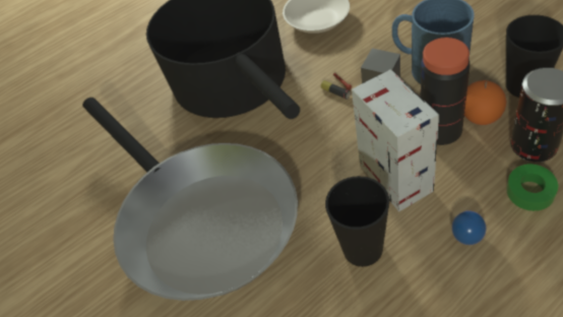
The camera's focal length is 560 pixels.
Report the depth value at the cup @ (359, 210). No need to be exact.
28 in
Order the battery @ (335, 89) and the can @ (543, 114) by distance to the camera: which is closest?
the can
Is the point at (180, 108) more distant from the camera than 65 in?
no
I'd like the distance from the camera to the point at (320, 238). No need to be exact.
29 in
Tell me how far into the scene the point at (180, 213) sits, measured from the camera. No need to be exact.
32 in
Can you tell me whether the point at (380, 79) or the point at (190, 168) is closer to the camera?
the point at (380, 79)
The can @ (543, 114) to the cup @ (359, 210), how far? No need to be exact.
10 in
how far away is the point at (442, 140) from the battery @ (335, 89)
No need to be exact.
8 in
